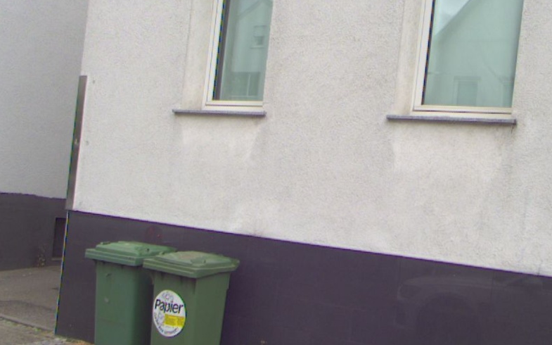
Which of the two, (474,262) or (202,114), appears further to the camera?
(202,114)

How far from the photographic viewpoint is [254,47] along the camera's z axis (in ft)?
18.2

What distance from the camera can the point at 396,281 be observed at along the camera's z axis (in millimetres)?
4346

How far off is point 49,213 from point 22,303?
228cm

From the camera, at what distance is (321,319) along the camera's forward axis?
15.1ft

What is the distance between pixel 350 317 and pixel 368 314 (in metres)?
0.13

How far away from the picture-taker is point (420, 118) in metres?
4.69

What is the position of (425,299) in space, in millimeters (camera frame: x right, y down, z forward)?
(931, 758, 4224)

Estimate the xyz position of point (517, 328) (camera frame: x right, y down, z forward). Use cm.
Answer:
(141, 87, 392)

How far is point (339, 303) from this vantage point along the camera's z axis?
4544 mm

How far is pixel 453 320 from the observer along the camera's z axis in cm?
412

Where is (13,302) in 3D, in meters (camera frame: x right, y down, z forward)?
(-2.74, 1.31, 7.35)

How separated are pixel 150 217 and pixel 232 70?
54.8 inches

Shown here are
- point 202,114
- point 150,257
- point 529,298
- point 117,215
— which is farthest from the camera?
point 117,215

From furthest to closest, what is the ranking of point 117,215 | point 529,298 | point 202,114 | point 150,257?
point 117,215 > point 202,114 > point 150,257 > point 529,298

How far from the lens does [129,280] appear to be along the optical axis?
16.0 feet

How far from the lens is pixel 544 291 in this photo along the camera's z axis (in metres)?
3.84

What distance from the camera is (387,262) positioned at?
4.41 m

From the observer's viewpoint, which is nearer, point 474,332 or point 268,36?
point 474,332

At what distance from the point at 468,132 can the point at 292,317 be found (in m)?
1.68

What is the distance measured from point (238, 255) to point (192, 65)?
5.14ft

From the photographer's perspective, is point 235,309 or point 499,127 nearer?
point 499,127

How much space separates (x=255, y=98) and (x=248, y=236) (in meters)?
1.09
